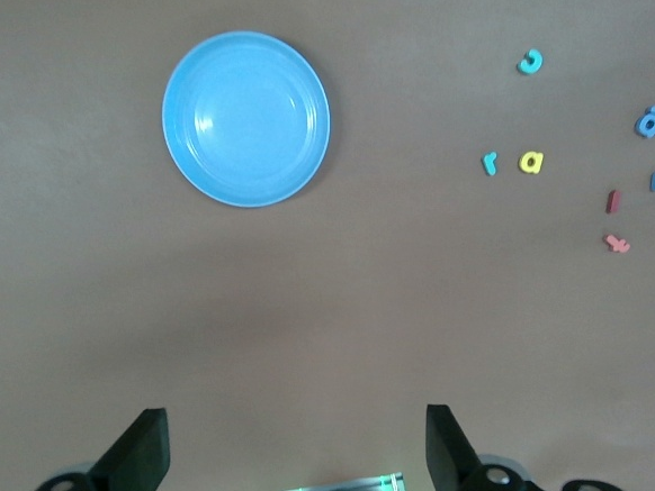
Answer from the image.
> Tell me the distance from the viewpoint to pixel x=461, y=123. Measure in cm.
I'd estimate 53.1 cm.
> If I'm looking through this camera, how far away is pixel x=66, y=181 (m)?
The camera is 0.553 m from pixel x=66, y=181.
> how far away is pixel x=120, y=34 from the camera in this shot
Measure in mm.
510 mm from the camera.
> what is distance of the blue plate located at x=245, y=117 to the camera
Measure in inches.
It's about 20.7 in away.
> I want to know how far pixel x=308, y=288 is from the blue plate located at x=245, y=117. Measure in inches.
Straight line: 9.1 in.
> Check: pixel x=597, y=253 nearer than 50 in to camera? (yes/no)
Yes
